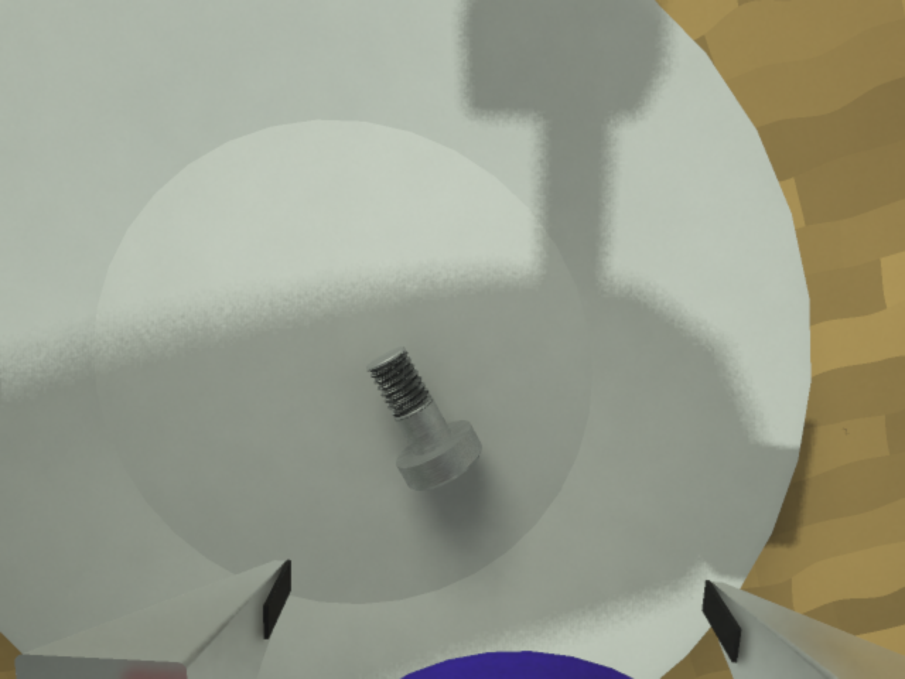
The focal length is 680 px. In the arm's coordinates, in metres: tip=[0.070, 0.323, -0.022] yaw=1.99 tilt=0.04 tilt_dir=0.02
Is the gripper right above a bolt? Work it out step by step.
Bolt: at (423, 426)
Where the gripper would land: (492, 492)
Gap right in the image ≈ -0.019 m
Gap up in the image ≈ 0.026 m
Image right, in the arm's axes = (cos(yaw), sin(yaw)) = (cos(1.99), sin(1.99)) = (-0.407, 0.913)
Image up, in the arm's axes = (-sin(yaw), cos(yaw)) = (-0.913, -0.407)
Move = gap right × image right + gap up × image up = -0.019 × (-0.407, 0.913) + 0.026 × (-0.913, -0.407) = (-0.016, -0.028) m
Goal = tip + move = (0.070, 0.323) + (-0.016, -0.028) = (0.054, 0.295) m
Length of the move = √((-0.016)² + (-0.028)²) = 0.032 m
Lined up (within 0.02 m)? 0.032 ≥ 0.02, so no
